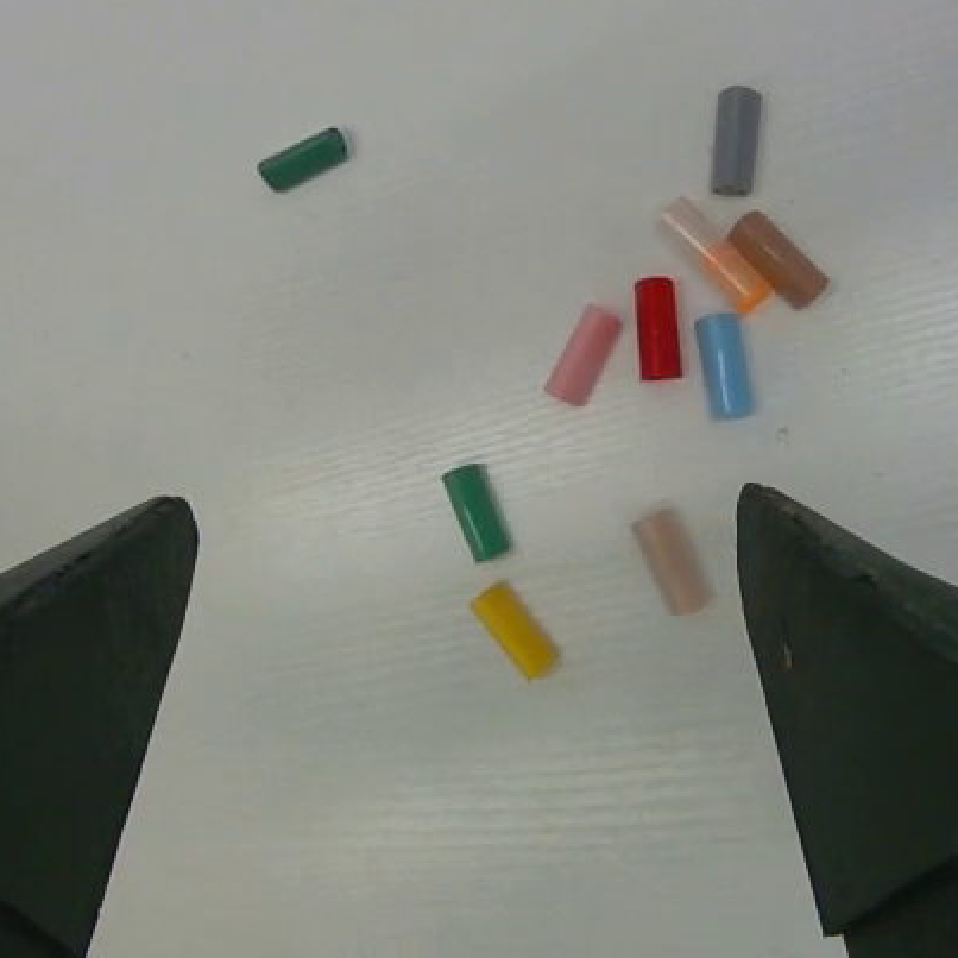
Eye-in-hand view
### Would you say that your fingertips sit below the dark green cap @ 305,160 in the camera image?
yes

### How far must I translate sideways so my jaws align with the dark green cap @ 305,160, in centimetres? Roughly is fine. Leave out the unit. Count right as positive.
-6

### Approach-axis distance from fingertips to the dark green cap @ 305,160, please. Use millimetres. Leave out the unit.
192

